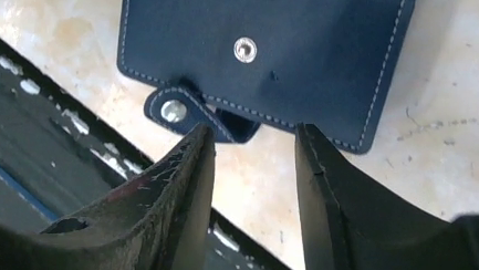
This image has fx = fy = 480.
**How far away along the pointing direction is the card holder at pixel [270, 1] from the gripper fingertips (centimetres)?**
4.4 centimetres

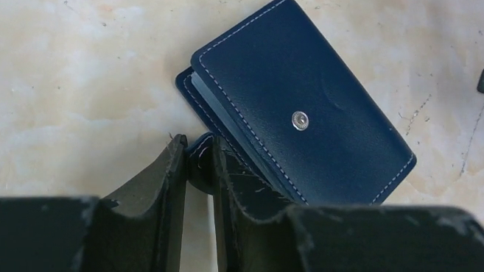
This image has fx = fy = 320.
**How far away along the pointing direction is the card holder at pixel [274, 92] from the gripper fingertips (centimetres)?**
1.2 centimetres

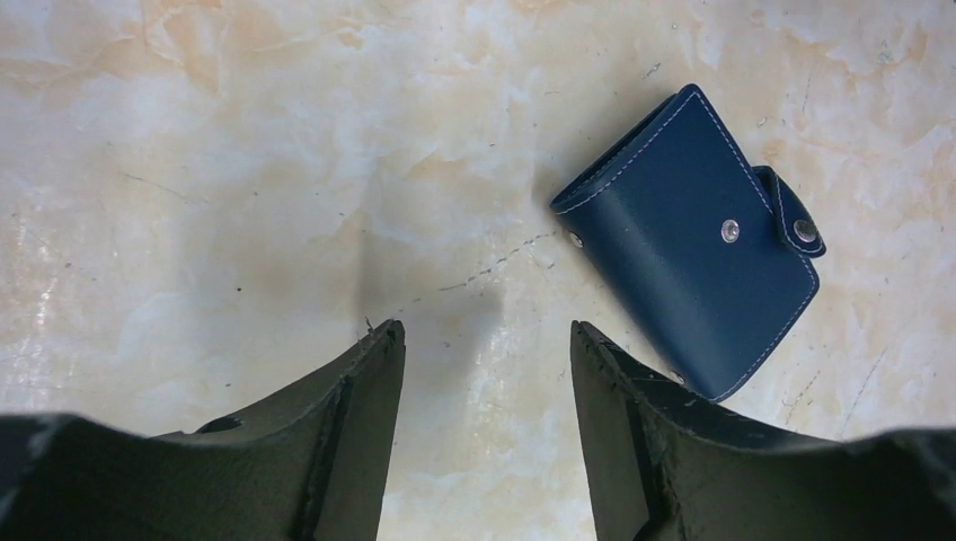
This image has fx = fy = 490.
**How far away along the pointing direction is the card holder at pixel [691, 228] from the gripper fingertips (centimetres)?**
4.5 centimetres

